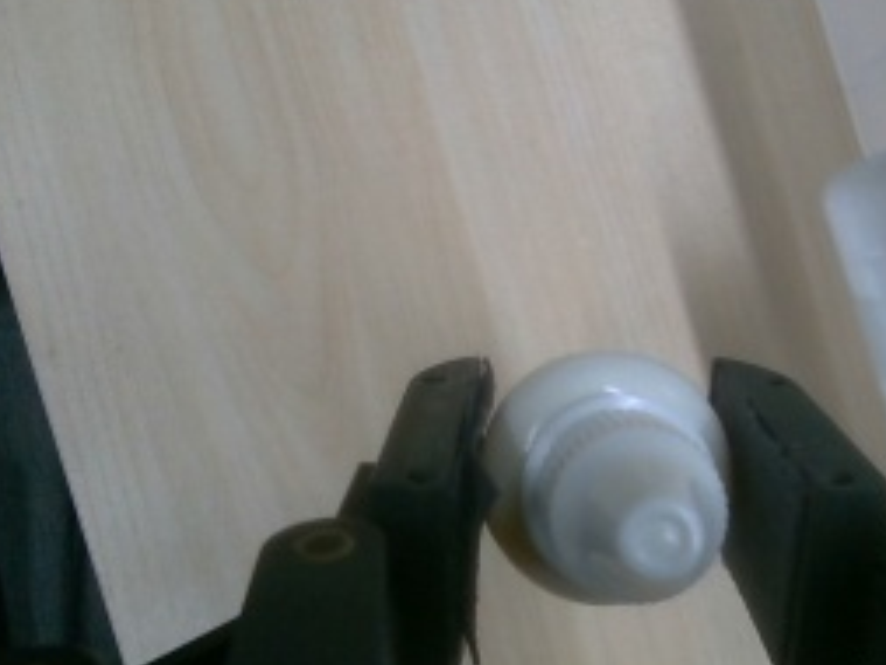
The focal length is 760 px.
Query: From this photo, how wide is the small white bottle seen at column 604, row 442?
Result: 26 millimetres
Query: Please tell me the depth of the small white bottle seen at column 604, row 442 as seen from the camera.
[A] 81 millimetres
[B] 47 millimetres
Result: A
